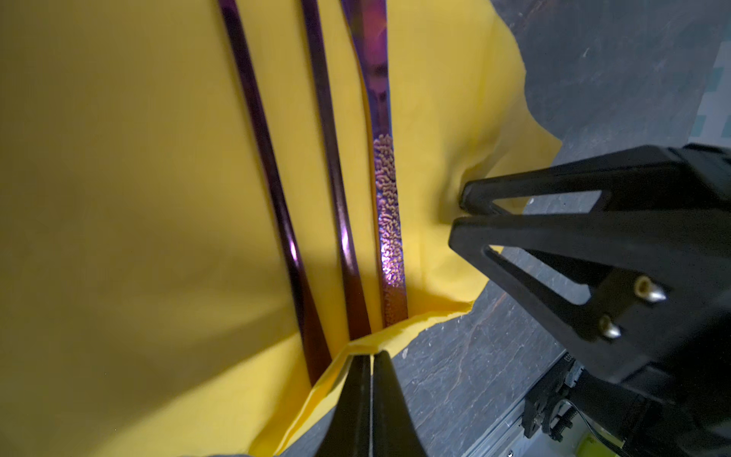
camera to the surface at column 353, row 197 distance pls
102mm
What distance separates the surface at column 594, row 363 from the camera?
97mm
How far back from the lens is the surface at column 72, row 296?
66mm
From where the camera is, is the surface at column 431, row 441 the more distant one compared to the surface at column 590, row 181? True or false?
true
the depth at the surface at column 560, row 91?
164mm
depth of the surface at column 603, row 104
199mm
